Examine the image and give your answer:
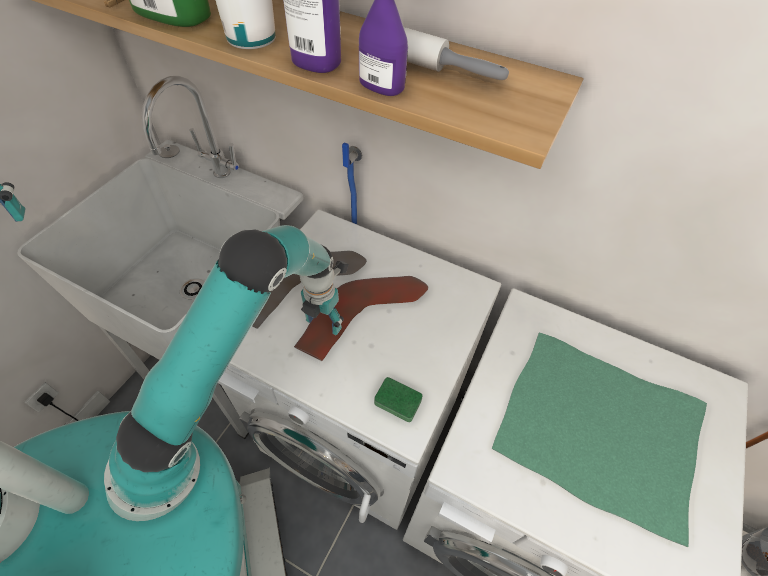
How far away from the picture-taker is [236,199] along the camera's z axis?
1442mm

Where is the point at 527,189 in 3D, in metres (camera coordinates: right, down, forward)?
(0.329, -0.226, 1.055)

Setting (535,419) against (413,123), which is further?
(535,419)

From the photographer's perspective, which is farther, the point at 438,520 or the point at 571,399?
the point at 438,520

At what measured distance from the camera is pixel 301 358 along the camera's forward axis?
111.3 centimetres

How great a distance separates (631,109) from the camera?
32.70 inches

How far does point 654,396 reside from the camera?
3.546 feet

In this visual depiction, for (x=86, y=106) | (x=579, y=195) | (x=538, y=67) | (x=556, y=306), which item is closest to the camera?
(x=538, y=67)

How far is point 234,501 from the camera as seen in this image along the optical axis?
2.806ft

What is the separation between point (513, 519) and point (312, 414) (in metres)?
0.483

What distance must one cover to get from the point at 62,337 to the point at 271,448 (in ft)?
2.739

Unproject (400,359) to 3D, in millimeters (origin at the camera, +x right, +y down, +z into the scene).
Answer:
(40, 174, 1121)

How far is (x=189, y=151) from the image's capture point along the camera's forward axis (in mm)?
1551

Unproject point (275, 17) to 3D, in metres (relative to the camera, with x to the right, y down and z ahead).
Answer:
(-0.219, -0.546, 0.929)

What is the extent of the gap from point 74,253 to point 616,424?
1.589 meters

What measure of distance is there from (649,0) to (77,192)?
1543mm

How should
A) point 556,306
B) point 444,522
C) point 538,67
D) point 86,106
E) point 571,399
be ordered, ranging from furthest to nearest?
point 86,106 → point 556,306 → point 444,522 → point 571,399 → point 538,67

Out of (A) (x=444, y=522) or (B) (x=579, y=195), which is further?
(A) (x=444, y=522)

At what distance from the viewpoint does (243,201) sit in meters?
1.432

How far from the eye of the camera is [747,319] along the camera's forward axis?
1.028m

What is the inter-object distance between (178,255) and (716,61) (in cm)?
161.0

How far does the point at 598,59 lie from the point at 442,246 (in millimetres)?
632

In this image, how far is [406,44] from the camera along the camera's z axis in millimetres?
715
